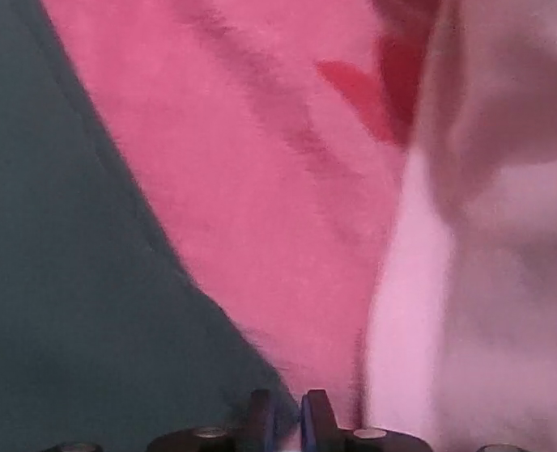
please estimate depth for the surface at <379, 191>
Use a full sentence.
The surface at <379, 191> lies at roughly 7.1 inches from the camera.
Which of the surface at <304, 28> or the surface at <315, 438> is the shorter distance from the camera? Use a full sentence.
For the surface at <304, 28> versus the surface at <315, 438>, closer to the camera is the surface at <315, 438>.
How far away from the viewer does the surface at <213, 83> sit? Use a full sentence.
From where the picture was taken, the surface at <213, 83> is about 7.3 inches away.
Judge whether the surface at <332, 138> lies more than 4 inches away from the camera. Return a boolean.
true
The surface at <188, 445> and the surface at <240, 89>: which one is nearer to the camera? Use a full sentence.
Of the surface at <240, 89> and the surface at <188, 445>, the one nearer the lens is the surface at <188, 445>.
